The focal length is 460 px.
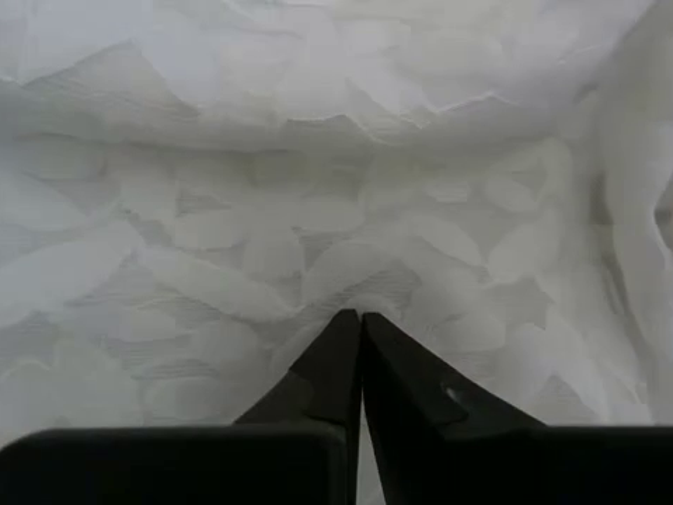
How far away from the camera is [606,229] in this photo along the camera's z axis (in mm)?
141

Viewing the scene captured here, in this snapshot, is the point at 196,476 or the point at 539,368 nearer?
the point at 196,476

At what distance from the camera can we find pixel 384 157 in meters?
0.115

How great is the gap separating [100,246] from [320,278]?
0.164 ft

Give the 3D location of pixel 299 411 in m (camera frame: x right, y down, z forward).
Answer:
(-0.005, 0.022, 0.062)

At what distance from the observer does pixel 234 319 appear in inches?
4.10

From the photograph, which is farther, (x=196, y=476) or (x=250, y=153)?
(x=250, y=153)

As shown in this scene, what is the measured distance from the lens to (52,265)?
3.65 inches

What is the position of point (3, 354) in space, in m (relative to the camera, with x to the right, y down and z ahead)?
(-0.069, 0.021, 0.090)

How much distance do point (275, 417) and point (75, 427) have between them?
0.059 m

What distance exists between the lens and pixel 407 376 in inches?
2.88

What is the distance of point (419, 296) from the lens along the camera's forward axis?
0.117 m

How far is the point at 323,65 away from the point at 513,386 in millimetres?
97

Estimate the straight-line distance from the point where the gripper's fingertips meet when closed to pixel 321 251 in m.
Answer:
0.022

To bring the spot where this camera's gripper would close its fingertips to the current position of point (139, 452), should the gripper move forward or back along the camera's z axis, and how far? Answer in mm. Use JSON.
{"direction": "back", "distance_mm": 75}

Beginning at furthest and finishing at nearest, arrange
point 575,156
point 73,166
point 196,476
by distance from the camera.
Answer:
point 575,156
point 73,166
point 196,476

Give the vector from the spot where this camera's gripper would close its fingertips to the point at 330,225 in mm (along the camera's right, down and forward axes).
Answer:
(-6, -27, 2)

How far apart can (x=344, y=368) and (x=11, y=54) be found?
90mm

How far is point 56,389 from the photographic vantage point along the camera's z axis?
92mm

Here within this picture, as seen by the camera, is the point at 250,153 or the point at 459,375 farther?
the point at 250,153

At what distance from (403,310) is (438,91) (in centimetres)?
5.6

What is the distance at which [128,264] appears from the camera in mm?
97

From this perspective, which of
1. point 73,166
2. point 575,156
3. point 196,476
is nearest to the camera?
point 196,476

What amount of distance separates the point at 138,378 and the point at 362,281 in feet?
0.184

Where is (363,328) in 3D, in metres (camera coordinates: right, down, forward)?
(0.006, 0.016, 0.098)

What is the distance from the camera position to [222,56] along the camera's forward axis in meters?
0.102

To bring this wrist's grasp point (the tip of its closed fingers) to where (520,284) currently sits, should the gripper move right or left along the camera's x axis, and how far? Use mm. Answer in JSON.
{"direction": "right", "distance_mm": 47}
